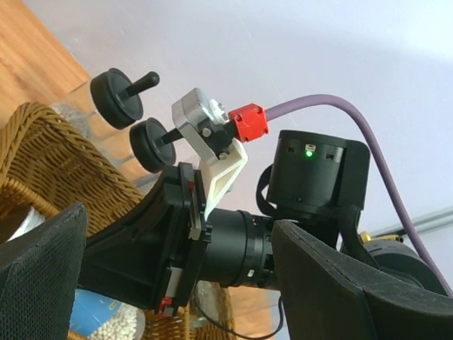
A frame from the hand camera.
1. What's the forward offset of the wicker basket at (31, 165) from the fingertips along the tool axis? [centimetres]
15.8
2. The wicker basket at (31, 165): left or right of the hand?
left
